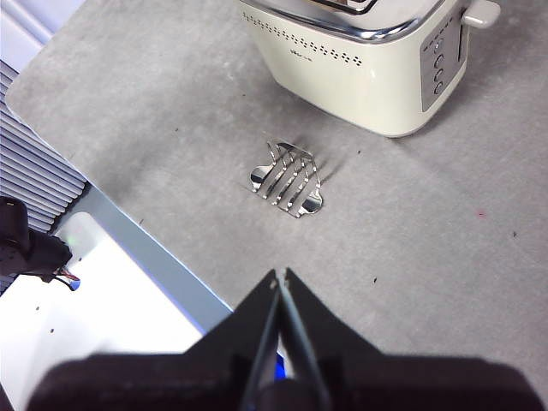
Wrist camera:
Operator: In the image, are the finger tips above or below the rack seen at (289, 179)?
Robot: below
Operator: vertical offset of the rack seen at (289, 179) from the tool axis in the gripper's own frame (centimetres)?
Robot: 8.2 cm down
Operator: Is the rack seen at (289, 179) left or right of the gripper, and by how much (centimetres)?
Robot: 1.2 cm right
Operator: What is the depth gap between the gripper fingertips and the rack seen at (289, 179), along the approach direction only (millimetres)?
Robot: 383 mm
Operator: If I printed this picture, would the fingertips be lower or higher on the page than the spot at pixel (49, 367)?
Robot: higher
